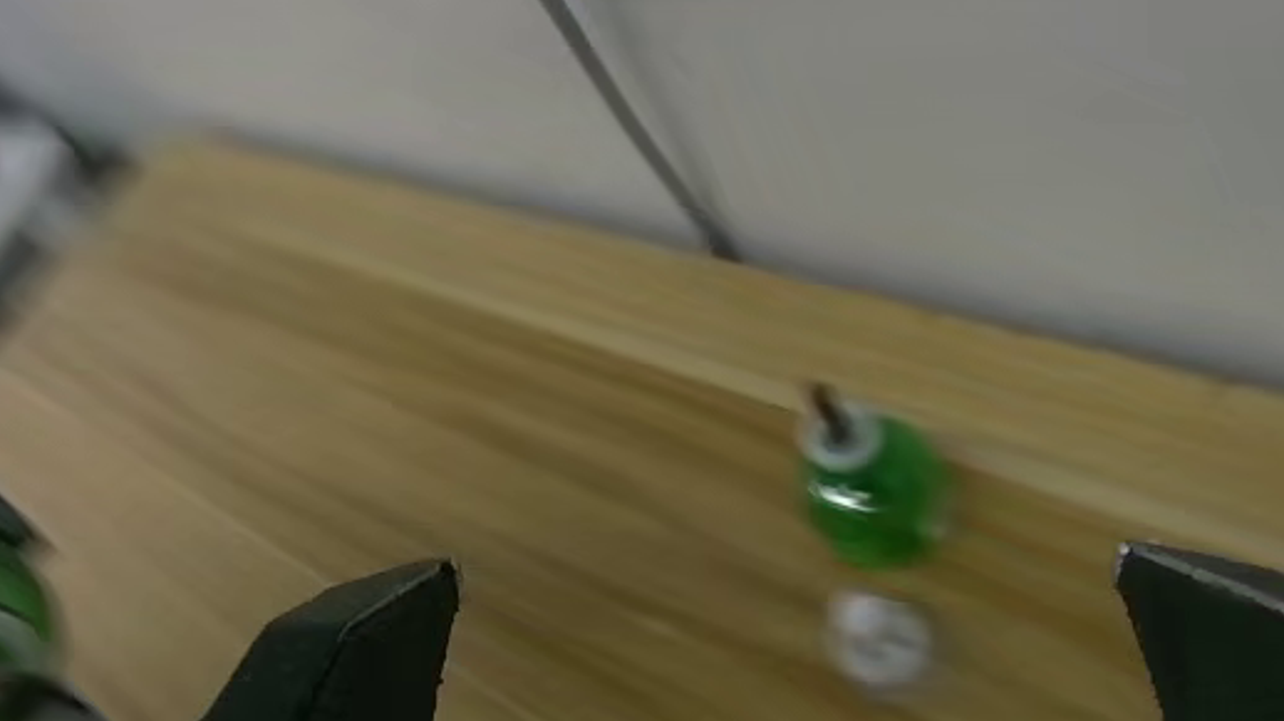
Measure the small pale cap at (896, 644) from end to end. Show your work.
True size ≈ 3.2 cm
Edges: (830, 637), (936, 649)
Apparent size = √((936 − 830)² + (649 − 637)²) = 107 px
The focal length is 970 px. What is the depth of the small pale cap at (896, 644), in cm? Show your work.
Depth = focal length × true size / apparent size = 970 × 3.2 / 107 = 29.0 cm
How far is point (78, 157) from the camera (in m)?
0.856
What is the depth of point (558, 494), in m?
0.373
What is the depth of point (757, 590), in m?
0.317
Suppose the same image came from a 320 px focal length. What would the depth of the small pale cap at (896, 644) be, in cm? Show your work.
Depth = focal length × true size / apparent size = 320 × 3.2 / 107 = 9.6 cm
